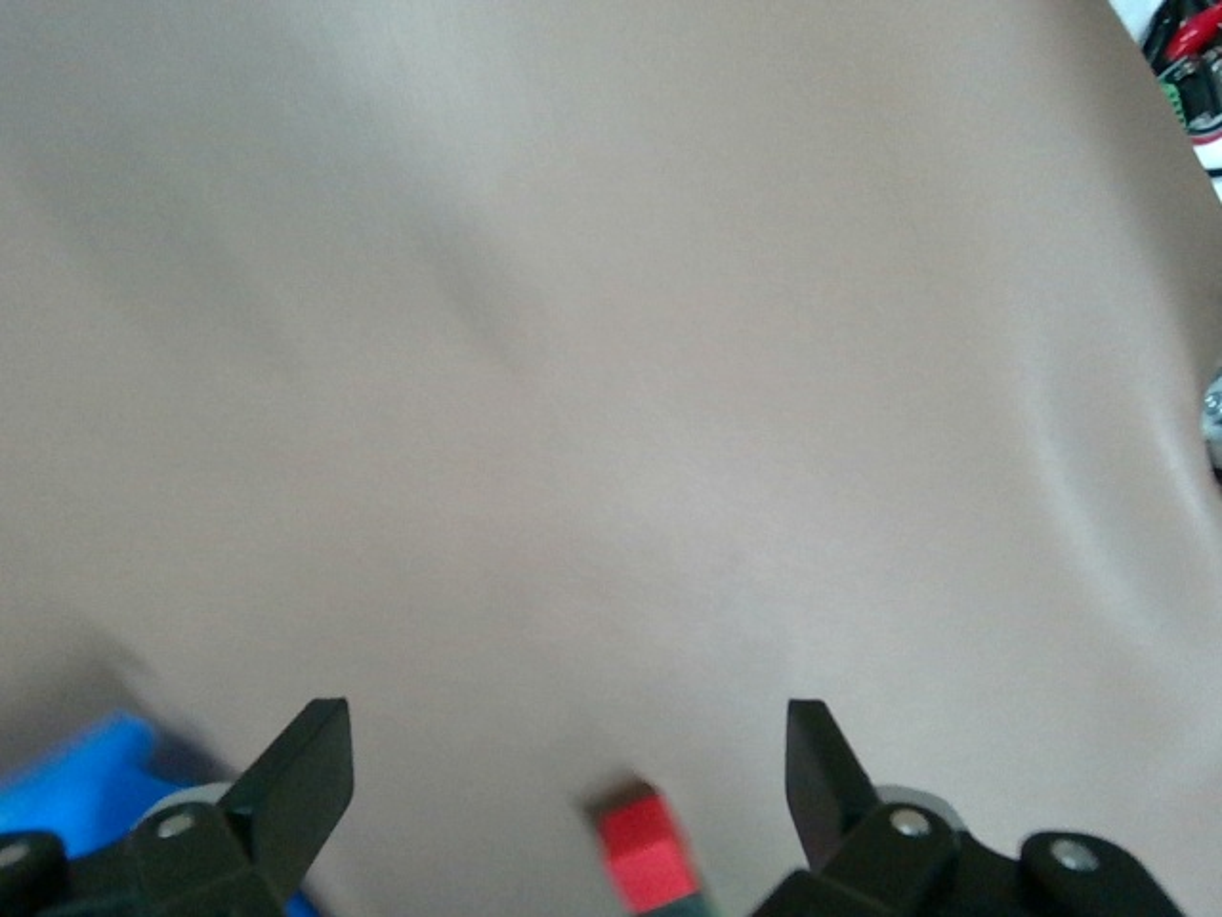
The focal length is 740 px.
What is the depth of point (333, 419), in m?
0.336
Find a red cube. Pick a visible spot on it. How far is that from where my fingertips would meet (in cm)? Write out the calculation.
Where the fingertips would meet: at (570, 746), depth ~ 16.4 cm
Red cube: at (640, 853), depth ~ 35.7 cm
Ahead = object depth - fingertip depth = 35.7 - 16.4 = 19.3 cm
Right of the fingertips ~ 2.2 cm
Down from the fingertips ~ 12.5 cm
Distance = sqrt(ahead**2 + right**2 + down**2) = sqrt(19.3**2 + 2.2**2 + 12.5**2) = 23.1 cm
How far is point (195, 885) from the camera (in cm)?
8.8
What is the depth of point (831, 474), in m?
0.357
